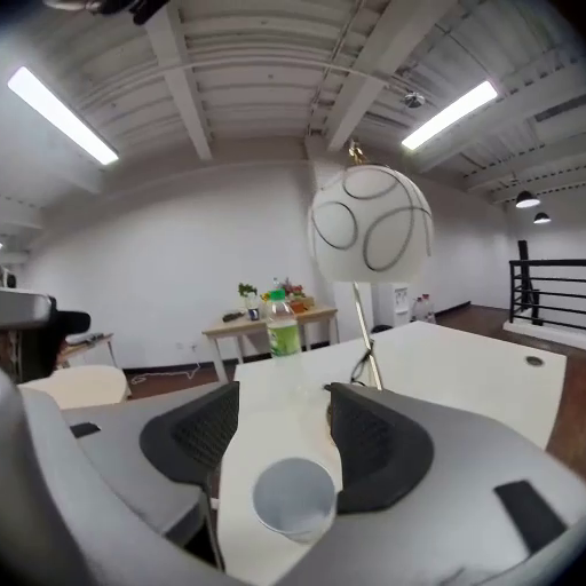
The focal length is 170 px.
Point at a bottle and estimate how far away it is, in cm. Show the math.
Position in the image: (283, 332)
Edges: (276, 290), (287, 354)
Span in pixels = sqrt((287 - 276)^2 + (354 - 290)^2) = 65 px
True span ≈ 12.8 cm
Depth = focal length * true span / span in pixels = 170 * 12.8 / 65 = 33.5 cm
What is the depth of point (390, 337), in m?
0.607
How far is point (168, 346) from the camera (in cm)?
205.2
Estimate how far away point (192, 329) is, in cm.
209.6
